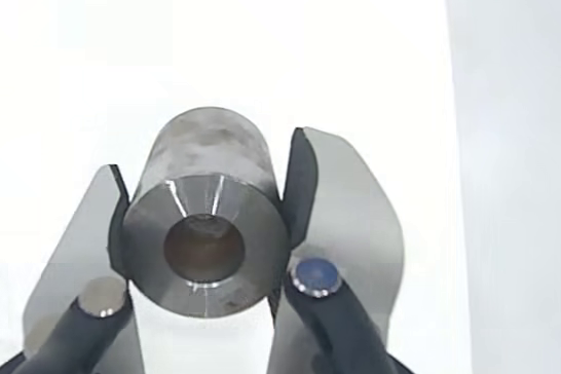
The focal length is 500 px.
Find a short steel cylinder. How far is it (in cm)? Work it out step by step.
Location: (203, 231)
Endpoints: (123, 231), (277, 197)
Size in the image = sqrt((277 - 123)^2 + (231 - 197)^2) = 158 px
True size ≈ 3.3 cm
Distance from the camera = focal length * true size / size in the image = 500 * 3.3 / 158 = 10.4 cm
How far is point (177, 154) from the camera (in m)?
0.111
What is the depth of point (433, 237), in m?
0.248
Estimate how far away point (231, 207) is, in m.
0.103
